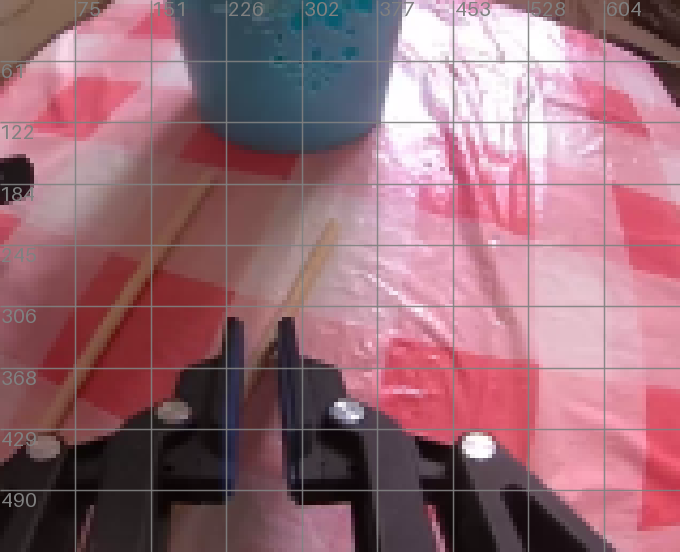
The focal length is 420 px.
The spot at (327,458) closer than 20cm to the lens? Yes.
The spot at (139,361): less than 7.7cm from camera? No.
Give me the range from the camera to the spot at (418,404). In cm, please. Its depth is about 12.4cm.
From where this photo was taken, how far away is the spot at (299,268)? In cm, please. About 14.9cm from the camera.
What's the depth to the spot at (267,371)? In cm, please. Maybe 12.7cm.
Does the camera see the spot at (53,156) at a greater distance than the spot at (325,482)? Yes.
